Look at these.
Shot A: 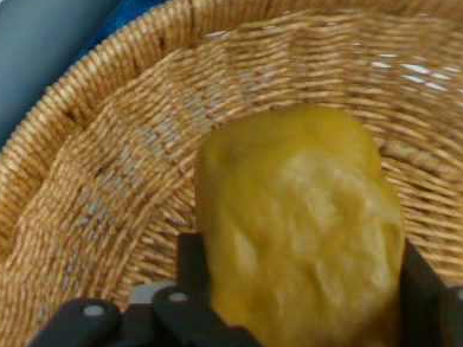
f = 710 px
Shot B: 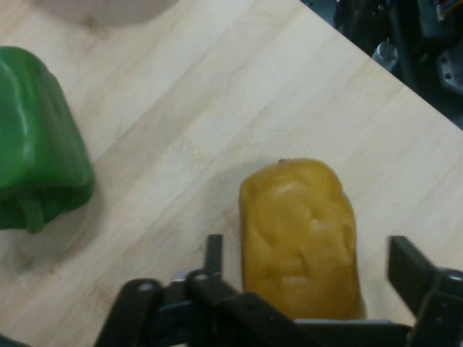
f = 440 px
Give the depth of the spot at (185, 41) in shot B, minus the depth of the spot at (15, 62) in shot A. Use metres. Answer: -0.262 metres.
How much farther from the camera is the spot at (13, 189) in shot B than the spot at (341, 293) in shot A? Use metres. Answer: 0.036 metres.
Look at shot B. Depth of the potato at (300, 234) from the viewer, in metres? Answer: Roughly 0.182 metres.
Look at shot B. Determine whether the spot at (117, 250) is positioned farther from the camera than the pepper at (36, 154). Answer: Yes.
